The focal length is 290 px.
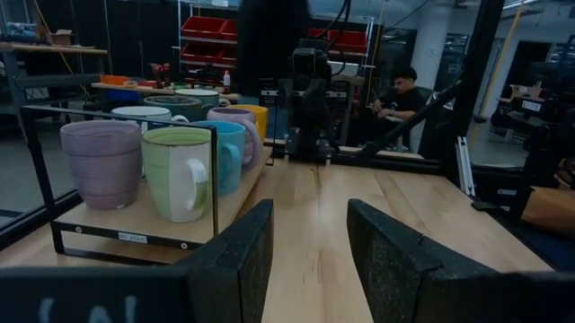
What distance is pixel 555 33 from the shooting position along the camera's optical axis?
4.004 meters

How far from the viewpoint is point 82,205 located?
369 millimetres

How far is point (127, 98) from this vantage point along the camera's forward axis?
10.892 feet

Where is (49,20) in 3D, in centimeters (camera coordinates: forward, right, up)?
(357.5, -297.2, 179.5)

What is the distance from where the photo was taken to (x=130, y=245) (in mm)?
366

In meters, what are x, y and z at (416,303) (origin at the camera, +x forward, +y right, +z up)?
(0.063, 0.028, -0.030)

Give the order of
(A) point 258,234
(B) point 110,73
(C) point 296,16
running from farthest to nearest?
(B) point 110,73
(C) point 296,16
(A) point 258,234

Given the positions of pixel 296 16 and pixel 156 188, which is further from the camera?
pixel 296 16

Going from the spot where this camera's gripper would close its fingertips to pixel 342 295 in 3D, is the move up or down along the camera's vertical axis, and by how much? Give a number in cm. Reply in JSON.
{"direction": "down", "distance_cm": 13.0}

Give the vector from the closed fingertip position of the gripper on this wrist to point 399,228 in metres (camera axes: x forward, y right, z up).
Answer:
(-0.029, 0.020, 0.001)

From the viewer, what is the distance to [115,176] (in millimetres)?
348

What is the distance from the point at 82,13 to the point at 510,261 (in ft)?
15.594

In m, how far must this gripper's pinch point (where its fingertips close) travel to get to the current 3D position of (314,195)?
0.461

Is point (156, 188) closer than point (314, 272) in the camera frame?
Yes

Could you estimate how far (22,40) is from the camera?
336.3cm

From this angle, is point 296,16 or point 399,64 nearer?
point 296,16

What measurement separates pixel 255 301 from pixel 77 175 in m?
0.360

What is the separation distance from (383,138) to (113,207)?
623mm

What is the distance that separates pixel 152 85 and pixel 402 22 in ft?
11.057

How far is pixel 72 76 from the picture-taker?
3.543 metres

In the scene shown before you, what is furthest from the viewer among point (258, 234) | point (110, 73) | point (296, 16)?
point (110, 73)

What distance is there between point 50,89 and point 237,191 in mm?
4340

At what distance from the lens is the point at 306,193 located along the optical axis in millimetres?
573

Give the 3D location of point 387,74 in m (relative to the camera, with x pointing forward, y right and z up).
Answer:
(4.081, 1.383, 1.264)

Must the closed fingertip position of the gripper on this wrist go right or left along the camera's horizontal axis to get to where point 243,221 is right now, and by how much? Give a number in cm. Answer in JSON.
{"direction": "left", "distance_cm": 2.4}

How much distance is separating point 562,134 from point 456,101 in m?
0.262

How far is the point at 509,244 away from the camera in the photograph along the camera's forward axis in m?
0.462
